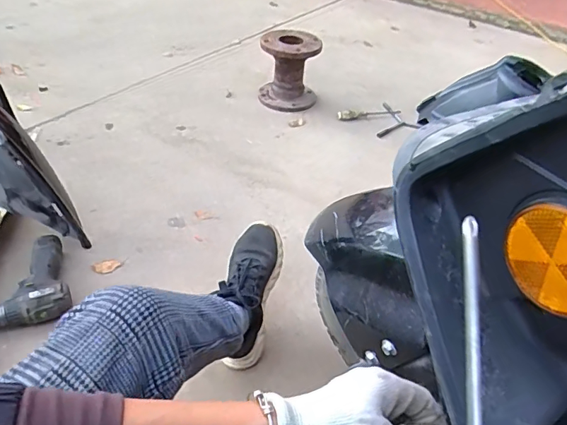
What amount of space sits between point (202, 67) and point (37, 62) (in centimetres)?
65.5

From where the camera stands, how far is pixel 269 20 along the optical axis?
2.101 metres

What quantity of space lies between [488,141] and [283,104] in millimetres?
1293

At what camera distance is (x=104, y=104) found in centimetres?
143.9

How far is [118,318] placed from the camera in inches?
15.73

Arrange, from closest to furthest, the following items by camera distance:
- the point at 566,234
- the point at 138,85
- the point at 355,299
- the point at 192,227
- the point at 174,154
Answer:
the point at 566,234, the point at 355,299, the point at 192,227, the point at 174,154, the point at 138,85

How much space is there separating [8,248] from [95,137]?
1.424 ft

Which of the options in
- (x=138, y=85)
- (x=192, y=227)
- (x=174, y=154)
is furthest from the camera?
(x=138, y=85)

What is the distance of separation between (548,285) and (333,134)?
3.889ft

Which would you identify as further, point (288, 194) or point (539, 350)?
point (288, 194)

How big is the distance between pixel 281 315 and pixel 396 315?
0.492 m

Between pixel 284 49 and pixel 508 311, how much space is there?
3.929 feet

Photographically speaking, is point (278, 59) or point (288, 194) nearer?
point (288, 194)

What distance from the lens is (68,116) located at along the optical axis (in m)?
1.433

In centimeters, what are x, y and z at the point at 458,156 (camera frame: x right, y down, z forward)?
(9.0, -2.9, 24.5)

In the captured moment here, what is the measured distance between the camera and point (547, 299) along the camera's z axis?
0.765ft

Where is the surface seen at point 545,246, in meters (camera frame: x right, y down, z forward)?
(0.125, 0.016, 0.227)

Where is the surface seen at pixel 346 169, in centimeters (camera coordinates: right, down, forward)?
(15.6, -10.8, 118.7)

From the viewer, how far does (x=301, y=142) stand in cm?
135.7

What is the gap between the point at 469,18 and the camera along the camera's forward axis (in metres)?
2.092

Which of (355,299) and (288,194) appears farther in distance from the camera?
(288,194)

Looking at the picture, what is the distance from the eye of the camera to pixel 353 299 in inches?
20.46

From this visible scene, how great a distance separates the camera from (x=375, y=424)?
0.306m
